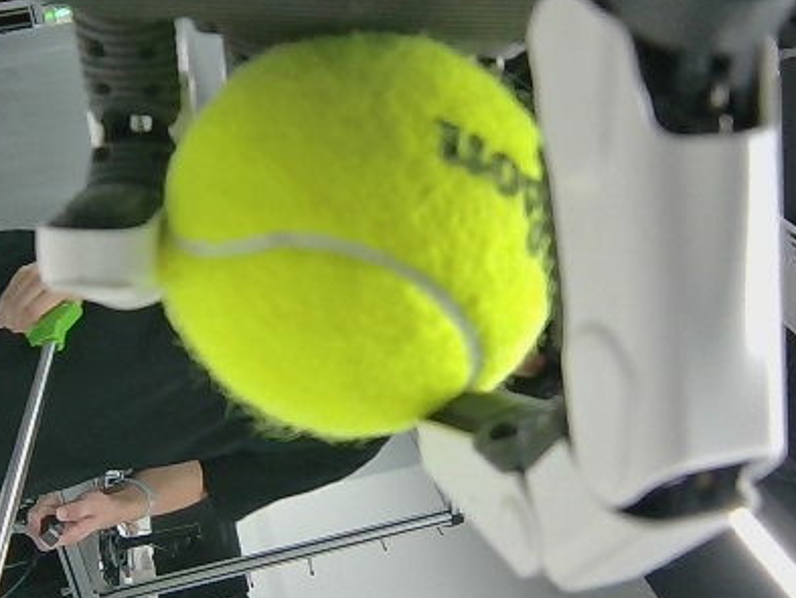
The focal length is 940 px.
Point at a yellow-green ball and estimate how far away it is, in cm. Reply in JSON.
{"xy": [353, 262], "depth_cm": 10.7}
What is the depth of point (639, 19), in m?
0.070
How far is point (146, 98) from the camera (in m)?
0.150
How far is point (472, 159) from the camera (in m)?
0.108
